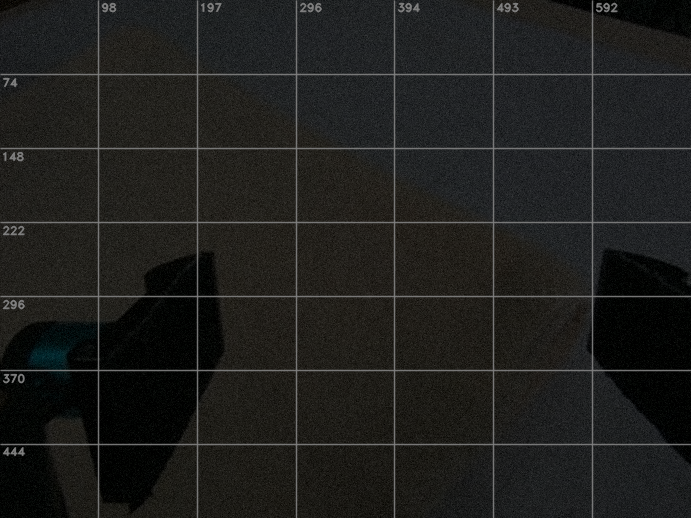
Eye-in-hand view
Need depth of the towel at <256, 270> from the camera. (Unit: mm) It's 205 millimetres away.
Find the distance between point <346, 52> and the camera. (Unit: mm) Close to 331 millimetres.
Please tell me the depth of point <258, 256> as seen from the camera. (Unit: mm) Maybe 211 millimetres.
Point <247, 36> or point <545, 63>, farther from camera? Point <247, 36>, I'd say.
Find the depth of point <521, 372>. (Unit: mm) 152 millimetres or so.
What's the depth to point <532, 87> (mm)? Depth: 280 millimetres.
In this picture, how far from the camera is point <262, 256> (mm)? Roughly 210 millimetres.
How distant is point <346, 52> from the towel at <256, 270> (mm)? That's roughly 201 millimetres.
